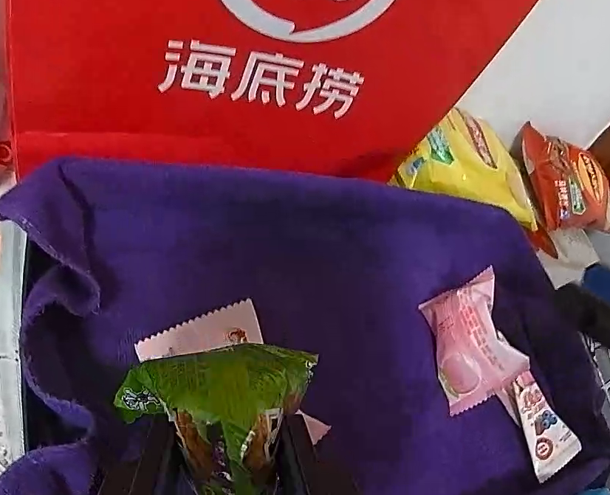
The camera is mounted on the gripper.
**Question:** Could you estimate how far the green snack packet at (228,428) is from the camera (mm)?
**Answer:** 93 mm.

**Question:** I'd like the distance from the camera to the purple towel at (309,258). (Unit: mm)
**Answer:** 254 mm.

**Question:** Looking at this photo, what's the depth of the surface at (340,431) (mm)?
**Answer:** 198 mm.

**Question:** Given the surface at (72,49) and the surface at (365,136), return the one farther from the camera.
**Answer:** The surface at (365,136).

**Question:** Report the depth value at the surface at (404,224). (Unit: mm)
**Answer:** 293 mm.

